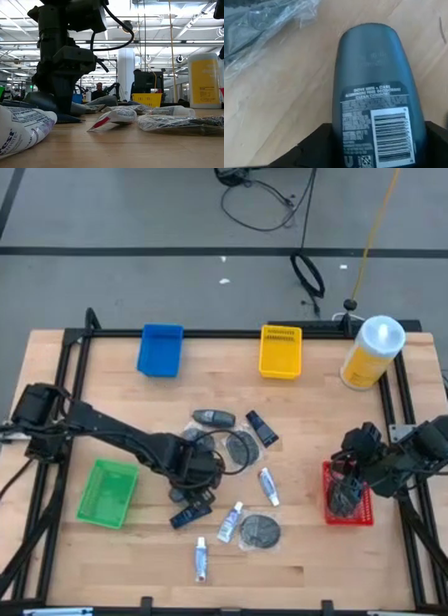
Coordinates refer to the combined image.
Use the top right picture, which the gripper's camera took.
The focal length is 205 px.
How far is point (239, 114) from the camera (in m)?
0.105
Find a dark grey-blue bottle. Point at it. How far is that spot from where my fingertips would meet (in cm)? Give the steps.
Where the fingertips would meet: at (381, 128), depth ≈ 11.0 cm
Dark grey-blue bottle: at (376, 104), depth ≈ 8.1 cm
Forward = object depth - fingertip depth = 8.1 - 11.0 = -2.9 cm
Right of the fingertips ≈ -0.4 cm
Down from the fingertips ≈ -1.4 cm
Total distance = sqrt(forward^2 + right^2 + down^2) = sqrt((-2.9)^2 + (-0.4)^2 + (-1.4)^2) = 3.2 cm
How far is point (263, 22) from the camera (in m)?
0.085
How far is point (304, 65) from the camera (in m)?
0.101
